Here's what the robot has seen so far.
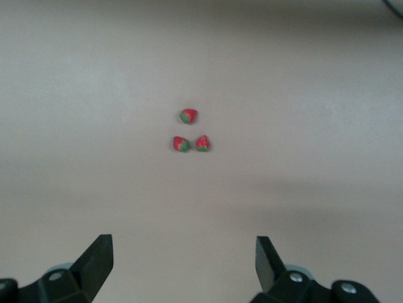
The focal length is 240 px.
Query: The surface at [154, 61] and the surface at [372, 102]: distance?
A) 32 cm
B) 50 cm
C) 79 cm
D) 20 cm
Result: B
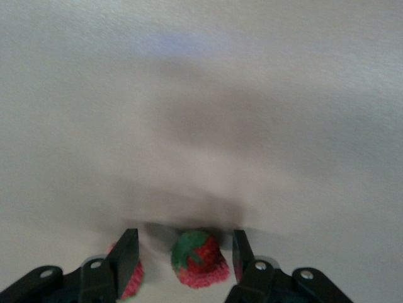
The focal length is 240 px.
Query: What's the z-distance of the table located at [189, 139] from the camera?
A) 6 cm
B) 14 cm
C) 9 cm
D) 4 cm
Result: B
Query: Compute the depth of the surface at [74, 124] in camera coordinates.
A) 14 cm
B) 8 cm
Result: A
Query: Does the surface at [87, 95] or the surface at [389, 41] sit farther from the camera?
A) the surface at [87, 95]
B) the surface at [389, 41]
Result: A
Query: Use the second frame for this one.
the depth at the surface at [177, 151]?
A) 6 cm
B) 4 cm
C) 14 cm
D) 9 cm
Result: C
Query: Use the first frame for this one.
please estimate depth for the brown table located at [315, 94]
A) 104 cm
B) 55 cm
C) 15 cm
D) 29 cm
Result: B
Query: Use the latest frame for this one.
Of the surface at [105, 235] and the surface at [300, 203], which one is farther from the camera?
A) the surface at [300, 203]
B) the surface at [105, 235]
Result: B
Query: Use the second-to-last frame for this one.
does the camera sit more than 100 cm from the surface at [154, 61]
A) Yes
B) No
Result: B
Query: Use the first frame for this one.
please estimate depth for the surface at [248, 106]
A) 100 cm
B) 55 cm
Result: B
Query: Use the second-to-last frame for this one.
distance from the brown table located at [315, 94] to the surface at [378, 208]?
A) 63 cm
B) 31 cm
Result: B
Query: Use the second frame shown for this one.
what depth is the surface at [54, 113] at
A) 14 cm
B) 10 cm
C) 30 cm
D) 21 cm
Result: A
